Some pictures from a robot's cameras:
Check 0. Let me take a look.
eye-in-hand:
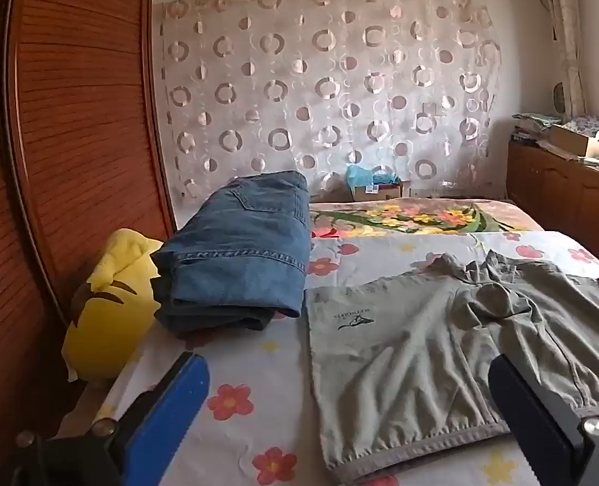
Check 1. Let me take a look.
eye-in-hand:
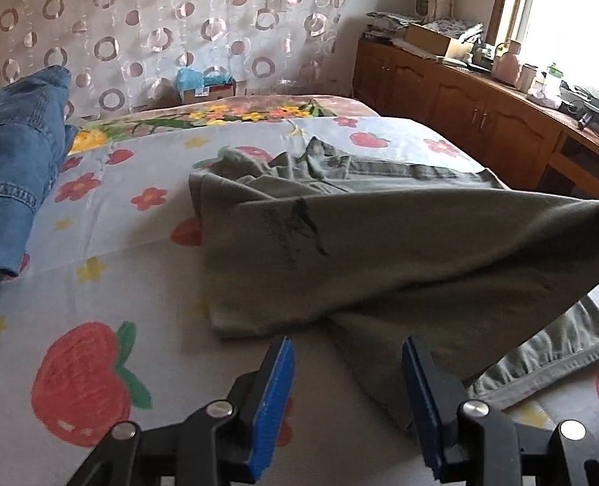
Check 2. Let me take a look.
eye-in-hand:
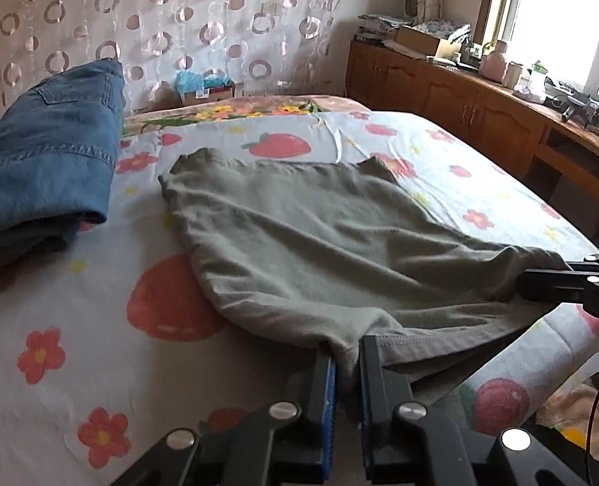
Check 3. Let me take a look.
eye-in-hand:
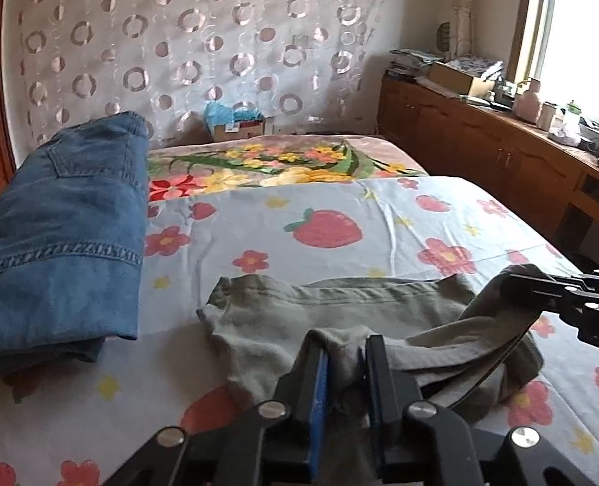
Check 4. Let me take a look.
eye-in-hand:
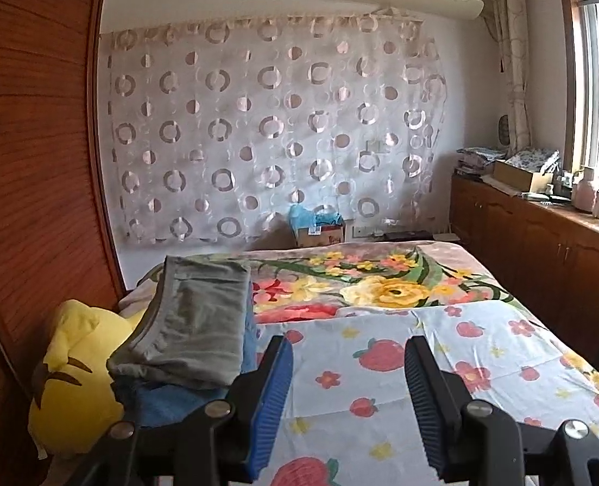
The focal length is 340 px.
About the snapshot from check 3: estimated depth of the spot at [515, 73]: 4.8 feet.
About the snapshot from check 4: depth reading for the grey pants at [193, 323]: 1.3 feet.
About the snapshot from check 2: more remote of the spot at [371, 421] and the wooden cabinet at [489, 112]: The wooden cabinet at [489, 112].
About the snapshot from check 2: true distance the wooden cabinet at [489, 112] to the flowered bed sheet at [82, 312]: 5.2 feet.
